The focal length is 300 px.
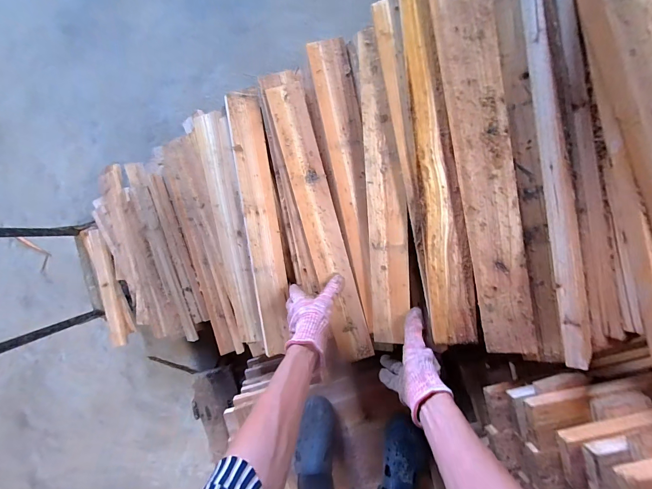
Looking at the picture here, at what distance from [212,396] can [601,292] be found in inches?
43.11

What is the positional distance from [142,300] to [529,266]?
48.73 inches

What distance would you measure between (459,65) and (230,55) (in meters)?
1.56

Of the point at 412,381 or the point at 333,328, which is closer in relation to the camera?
the point at 412,381

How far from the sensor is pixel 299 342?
16.48 inches

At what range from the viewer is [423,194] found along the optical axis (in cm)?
42.2

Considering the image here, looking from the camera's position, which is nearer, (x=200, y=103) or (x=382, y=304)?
(x=382, y=304)

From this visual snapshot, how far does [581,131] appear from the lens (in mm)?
360

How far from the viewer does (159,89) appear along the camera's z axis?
1.43 metres

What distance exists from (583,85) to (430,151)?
0.18 metres

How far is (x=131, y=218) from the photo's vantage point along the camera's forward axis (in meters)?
1.06

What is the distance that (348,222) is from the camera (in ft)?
1.71

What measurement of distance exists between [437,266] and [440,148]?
164mm

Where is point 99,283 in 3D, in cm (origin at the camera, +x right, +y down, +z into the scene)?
(-96.2, 16.4, 126.4)

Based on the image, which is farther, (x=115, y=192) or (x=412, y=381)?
(x=115, y=192)

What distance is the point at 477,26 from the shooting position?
34.8 centimetres

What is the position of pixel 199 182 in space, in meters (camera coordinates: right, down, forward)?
(-0.284, -0.140, 0.673)

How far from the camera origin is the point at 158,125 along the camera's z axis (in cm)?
147.0

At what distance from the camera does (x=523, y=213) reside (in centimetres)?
39.6

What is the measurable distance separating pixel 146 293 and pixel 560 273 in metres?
1.21

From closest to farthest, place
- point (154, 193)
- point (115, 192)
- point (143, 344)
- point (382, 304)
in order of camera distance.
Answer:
point (382, 304), point (154, 193), point (115, 192), point (143, 344)

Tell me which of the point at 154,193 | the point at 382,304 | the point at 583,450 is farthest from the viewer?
the point at 154,193

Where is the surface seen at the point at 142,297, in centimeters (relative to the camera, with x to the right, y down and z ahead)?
(-70.2, 20.3, 114.3)
